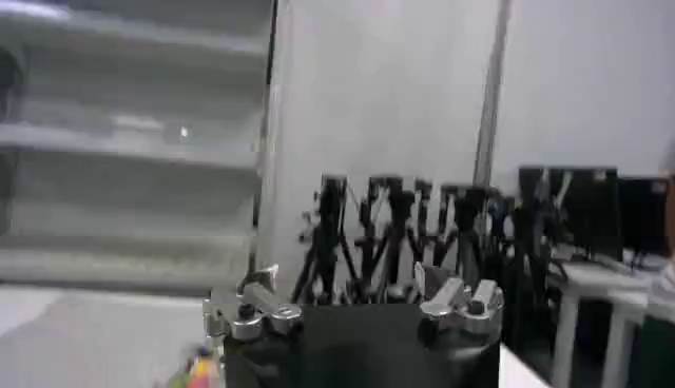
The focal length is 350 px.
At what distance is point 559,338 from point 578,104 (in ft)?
4.217

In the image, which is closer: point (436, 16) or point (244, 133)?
point (244, 133)

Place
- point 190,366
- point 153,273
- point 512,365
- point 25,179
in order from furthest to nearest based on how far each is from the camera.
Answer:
point 25,179, point 153,273, point 512,365, point 190,366

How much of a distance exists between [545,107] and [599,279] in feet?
3.419

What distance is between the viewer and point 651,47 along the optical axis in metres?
1.947

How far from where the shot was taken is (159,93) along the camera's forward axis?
1.359 meters

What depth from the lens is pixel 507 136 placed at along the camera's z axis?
1.834 metres

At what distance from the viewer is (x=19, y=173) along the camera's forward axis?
1267mm

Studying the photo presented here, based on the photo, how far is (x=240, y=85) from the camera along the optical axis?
141.5 centimetres

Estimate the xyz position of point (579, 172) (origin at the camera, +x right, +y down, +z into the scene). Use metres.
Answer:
(0.974, -0.116, 1.417)

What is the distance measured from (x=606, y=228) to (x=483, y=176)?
2.010 feet

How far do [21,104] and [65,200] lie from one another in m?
0.380

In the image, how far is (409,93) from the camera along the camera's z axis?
1.732 meters

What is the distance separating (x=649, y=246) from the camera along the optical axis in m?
1.387

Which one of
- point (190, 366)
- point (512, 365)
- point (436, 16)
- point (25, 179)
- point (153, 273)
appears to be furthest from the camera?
point (436, 16)

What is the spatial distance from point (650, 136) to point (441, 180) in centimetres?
130.3

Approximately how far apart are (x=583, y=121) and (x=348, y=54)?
53.15 inches

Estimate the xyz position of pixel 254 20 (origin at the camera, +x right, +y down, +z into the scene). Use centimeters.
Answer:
(-35.4, -73.2, 141.1)

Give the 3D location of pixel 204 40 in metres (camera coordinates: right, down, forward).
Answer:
(-0.449, -0.522, 1.131)

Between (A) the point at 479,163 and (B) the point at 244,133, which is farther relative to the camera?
(A) the point at 479,163

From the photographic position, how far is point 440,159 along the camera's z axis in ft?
5.870

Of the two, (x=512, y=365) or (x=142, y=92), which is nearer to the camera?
(x=512, y=365)

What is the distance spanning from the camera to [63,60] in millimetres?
1288
